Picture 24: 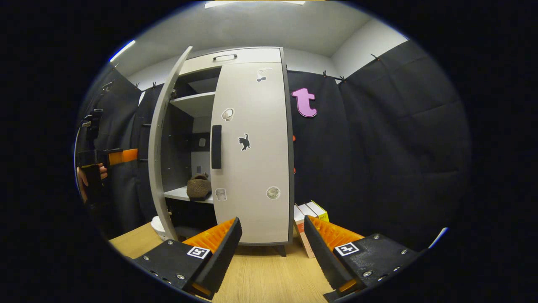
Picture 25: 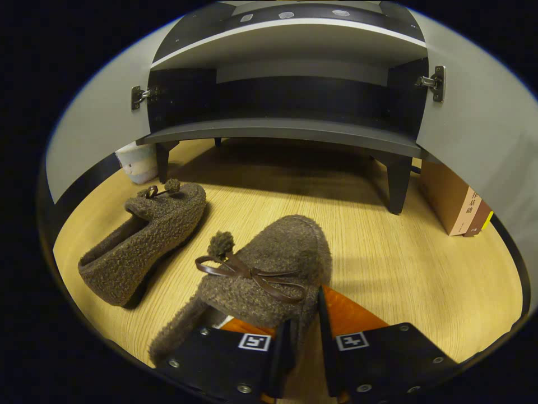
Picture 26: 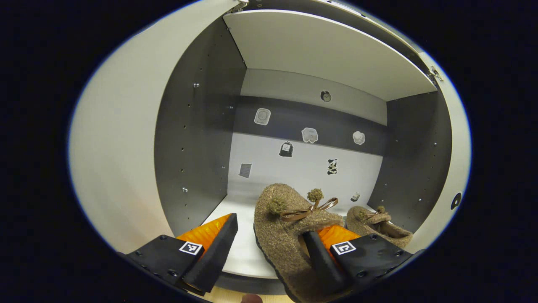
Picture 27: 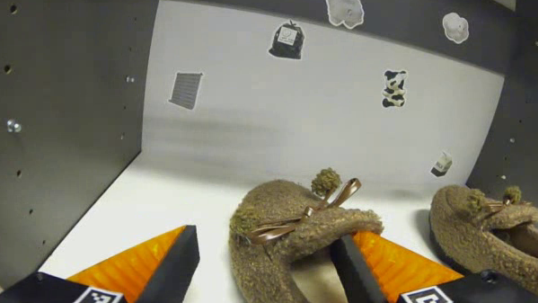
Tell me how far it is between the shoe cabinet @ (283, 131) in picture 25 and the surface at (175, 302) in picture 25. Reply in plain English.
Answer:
approx 268 mm
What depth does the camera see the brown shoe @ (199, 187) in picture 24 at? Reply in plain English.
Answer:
About 392 mm.
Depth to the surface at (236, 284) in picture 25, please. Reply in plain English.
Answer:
101 mm from the camera.
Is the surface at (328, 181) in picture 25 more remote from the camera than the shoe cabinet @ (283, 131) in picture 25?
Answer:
Yep
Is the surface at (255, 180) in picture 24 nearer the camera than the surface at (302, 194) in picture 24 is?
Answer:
Yep
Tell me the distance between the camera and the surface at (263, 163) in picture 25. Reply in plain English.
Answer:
Its depth is about 409 mm.
